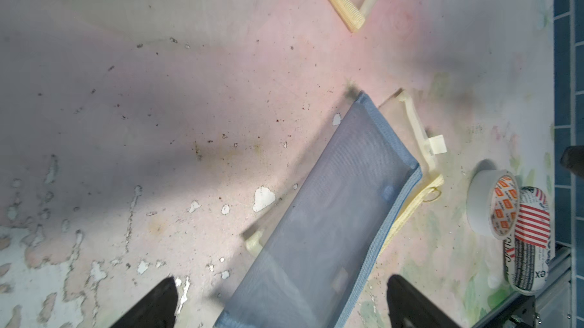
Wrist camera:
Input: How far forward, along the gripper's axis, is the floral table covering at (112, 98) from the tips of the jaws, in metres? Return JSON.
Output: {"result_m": 0.079}
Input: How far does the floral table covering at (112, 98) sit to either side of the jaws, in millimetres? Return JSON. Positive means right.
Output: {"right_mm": -109}
